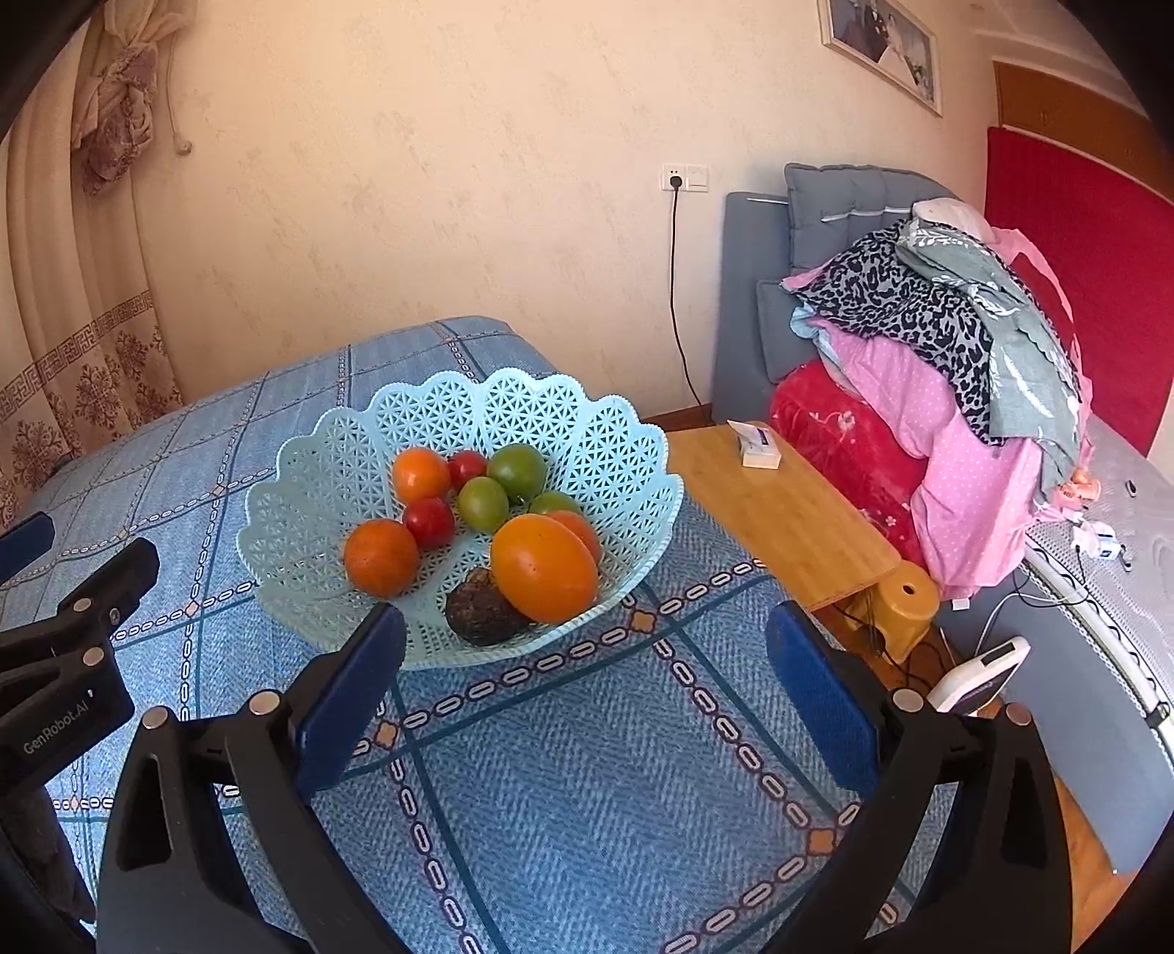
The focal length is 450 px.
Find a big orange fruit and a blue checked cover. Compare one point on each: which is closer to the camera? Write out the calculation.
Big orange fruit: pixel (544, 567), depth: about 15.7 cm
Blue checked cover: pixel (588, 793), depth: about 13.5 cm
Depths: 13.5 < 15.7
Closer: blue checked cover
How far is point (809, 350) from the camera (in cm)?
121.2
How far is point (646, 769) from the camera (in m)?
0.142
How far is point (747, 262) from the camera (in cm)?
125.7
